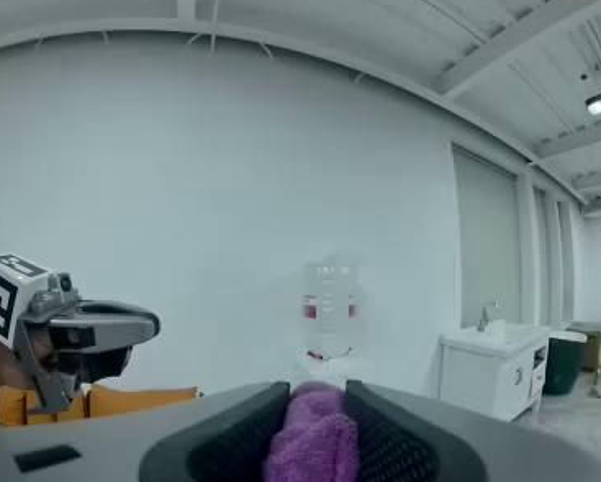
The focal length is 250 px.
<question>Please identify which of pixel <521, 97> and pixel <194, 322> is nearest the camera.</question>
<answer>Pixel <194, 322> is in front.</answer>
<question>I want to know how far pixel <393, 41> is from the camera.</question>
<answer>About 1.53 m from the camera.</answer>
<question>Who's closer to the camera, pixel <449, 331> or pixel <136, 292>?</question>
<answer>Pretty sure it's pixel <136, 292>.</answer>
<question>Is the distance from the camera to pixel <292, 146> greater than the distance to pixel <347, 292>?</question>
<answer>Yes</answer>
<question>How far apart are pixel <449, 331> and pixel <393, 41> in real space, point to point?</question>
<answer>Just about 2.32 m.</answer>
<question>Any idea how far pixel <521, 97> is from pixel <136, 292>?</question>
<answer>~3.43 m</answer>
